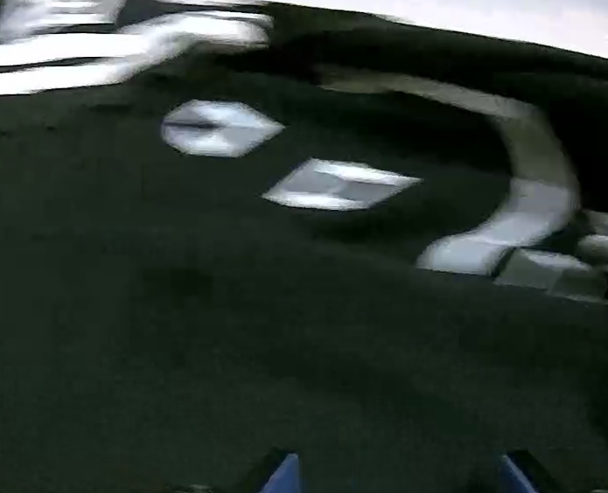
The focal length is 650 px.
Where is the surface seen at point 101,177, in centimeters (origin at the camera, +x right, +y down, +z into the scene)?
(-8.3, -2.9, 25.8)

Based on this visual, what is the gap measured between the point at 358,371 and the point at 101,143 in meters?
0.16

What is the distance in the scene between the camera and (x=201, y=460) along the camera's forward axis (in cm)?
17.3

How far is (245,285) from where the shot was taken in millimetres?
210

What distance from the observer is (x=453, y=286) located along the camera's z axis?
0.20 metres

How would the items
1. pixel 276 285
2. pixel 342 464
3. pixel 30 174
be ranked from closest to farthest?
pixel 342 464 → pixel 276 285 → pixel 30 174

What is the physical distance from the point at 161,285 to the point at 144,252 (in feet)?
0.05

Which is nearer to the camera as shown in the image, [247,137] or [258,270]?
[258,270]

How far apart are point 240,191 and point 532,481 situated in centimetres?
16.7

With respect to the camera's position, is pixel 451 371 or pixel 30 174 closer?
pixel 451 371

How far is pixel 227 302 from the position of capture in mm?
208

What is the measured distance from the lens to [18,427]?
186mm

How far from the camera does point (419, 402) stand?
0.18m

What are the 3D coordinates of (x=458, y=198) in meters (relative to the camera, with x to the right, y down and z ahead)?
(0.055, -0.018, 0.230)

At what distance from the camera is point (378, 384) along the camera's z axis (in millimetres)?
183

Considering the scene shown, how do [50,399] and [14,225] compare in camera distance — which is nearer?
[50,399]

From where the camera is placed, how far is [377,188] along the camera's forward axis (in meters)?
0.24

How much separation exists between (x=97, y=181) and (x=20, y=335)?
0.250ft

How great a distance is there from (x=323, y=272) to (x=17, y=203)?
133mm

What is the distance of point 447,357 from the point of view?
0.18 metres

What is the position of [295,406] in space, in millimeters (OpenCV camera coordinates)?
(-3, 45, 183)

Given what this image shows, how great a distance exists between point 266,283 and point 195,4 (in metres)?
0.23

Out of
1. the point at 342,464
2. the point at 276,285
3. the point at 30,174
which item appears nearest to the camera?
the point at 342,464
